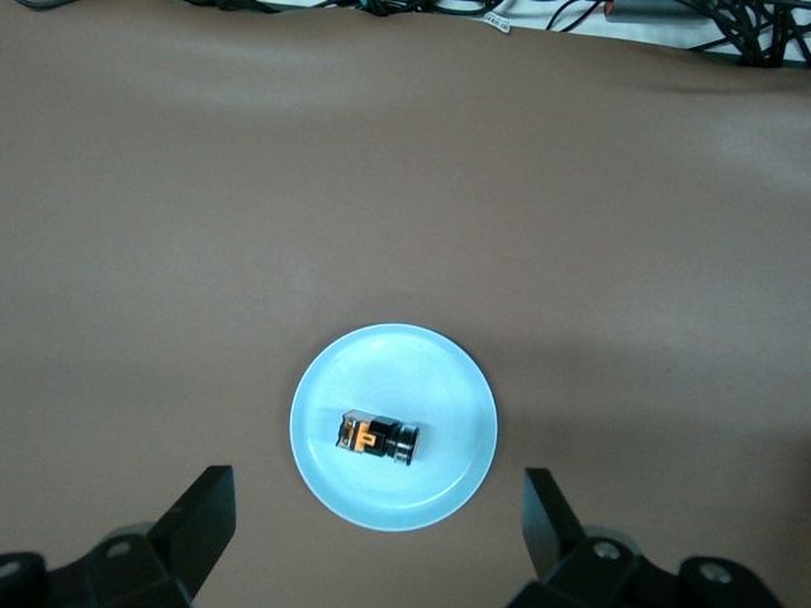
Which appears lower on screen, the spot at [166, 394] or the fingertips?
the fingertips
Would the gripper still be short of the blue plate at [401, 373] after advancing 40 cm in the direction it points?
no
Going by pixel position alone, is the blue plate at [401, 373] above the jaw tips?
yes
